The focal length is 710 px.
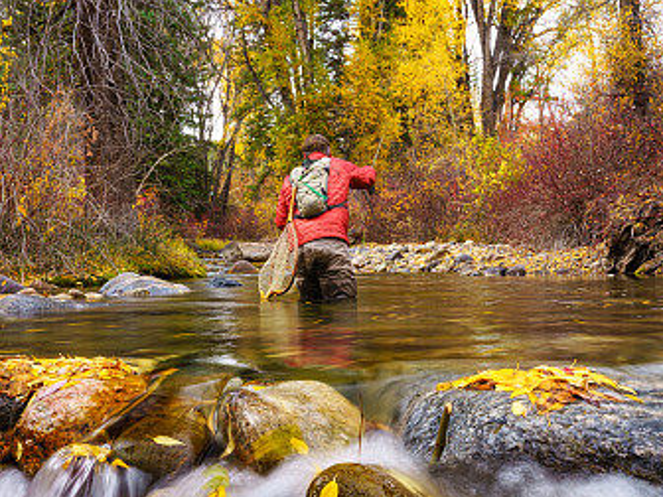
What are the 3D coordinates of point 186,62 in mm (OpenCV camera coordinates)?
(-2106, -2669, 10630)

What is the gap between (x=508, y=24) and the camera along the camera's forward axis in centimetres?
2368

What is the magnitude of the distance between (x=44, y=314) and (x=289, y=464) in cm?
580

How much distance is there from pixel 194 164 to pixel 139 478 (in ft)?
73.5

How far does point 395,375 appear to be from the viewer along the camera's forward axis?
4.04 meters

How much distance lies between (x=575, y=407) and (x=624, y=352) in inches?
68.7

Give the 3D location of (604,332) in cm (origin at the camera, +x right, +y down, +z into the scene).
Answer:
(216, 68, 557)

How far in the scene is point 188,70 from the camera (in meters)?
11.1

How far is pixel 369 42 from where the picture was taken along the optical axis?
82.6 ft

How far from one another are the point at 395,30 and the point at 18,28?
1518cm

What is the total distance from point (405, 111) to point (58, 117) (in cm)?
1508

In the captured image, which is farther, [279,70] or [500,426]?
[279,70]

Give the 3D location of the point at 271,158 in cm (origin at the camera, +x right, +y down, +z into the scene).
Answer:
(-227, -330, 2726)

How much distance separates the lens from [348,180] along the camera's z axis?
820 cm

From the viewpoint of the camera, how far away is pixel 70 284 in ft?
34.6

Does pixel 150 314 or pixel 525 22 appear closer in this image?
pixel 150 314

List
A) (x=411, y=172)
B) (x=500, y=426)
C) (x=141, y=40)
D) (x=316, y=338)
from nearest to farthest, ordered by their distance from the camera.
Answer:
(x=500, y=426)
(x=316, y=338)
(x=141, y=40)
(x=411, y=172)

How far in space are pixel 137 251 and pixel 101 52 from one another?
3780mm

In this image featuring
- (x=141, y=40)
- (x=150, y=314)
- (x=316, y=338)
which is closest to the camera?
(x=316, y=338)

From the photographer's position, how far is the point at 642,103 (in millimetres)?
14490

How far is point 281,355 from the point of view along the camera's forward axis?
191 inches

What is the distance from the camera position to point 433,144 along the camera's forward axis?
22.7m

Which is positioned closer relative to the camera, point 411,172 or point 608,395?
point 608,395
